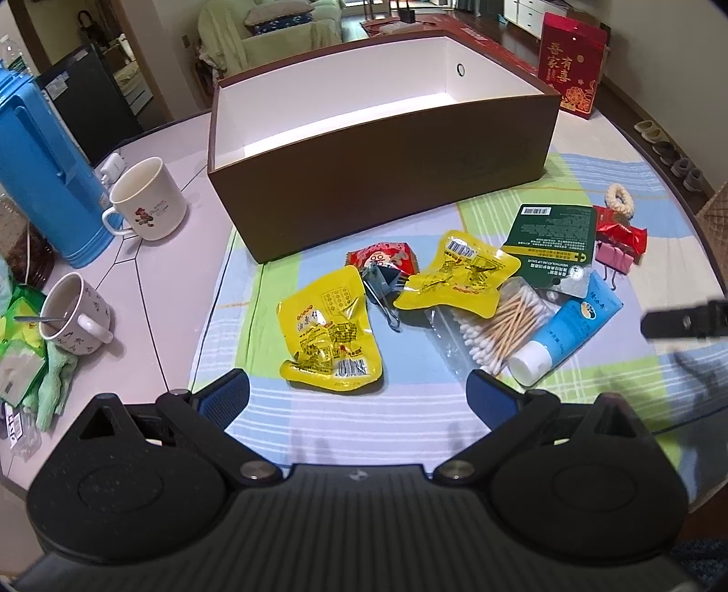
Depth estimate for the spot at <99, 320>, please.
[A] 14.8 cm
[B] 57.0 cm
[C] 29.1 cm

C

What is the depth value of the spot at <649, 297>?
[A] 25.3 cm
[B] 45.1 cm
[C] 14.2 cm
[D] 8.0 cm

A

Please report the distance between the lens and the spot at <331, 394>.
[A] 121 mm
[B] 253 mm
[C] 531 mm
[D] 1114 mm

B

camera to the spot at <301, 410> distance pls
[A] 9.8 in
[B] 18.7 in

A

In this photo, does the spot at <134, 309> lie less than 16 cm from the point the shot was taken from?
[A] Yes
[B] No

B

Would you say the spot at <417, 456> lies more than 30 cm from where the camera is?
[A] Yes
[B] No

B

